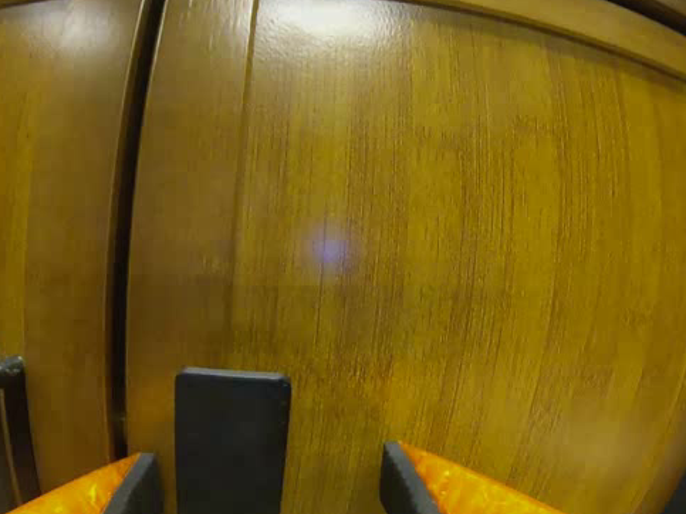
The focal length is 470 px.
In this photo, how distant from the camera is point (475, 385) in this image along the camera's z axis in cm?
15.2

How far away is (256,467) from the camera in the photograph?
11.9 cm

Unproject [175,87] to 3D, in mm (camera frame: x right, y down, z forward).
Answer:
(-53, -64, 133)

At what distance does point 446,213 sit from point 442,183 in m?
0.011

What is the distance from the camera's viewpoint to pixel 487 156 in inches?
5.92

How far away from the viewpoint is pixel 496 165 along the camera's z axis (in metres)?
0.151

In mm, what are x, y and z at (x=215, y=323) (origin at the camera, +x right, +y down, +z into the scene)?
(-40, 24, 137)

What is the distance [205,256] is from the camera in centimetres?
13.5

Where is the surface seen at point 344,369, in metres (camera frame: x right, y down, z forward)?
(0.001, 0.042, 0.145)

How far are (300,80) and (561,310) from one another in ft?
0.431

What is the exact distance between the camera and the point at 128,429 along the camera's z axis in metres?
0.131

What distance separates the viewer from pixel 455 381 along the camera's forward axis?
5.95 inches

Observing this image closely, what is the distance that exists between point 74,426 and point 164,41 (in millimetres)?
157

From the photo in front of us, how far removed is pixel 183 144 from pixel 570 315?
154mm

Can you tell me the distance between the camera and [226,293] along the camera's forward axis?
0.450ft

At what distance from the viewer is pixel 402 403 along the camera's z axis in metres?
0.148

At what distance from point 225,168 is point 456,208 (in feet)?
0.253

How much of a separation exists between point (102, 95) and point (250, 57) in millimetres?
52
